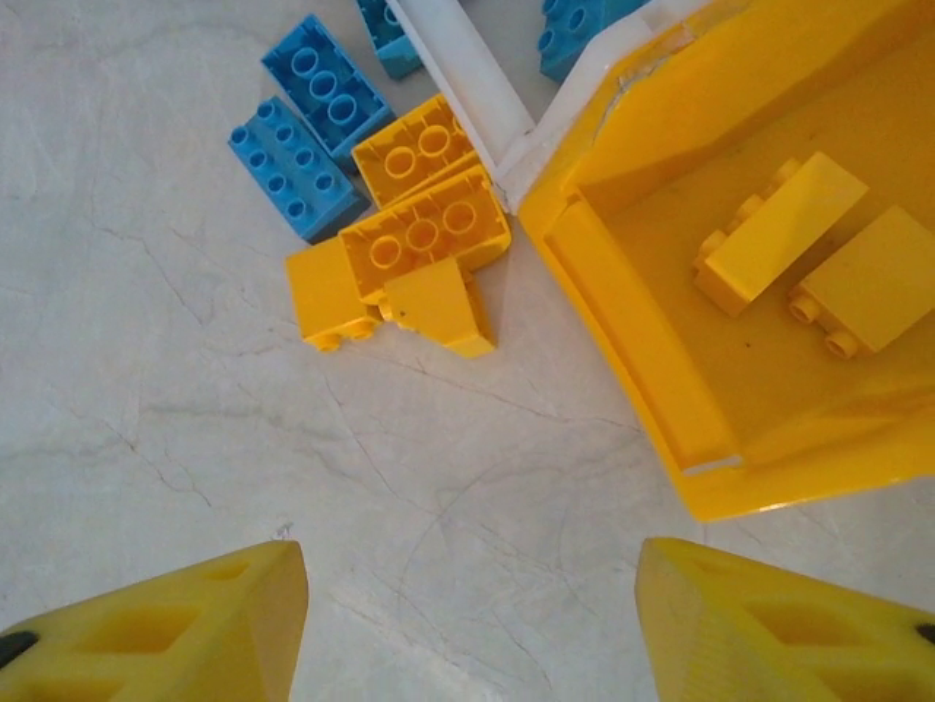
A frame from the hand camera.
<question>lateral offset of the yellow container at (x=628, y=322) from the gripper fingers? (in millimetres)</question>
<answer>Right: 51 mm</answer>
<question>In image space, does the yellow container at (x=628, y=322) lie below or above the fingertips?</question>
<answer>Above</answer>
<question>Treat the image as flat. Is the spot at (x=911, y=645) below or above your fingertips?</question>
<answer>Below</answer>
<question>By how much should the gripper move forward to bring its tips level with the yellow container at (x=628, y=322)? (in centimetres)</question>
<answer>Approximately 9.8 cm</answer>
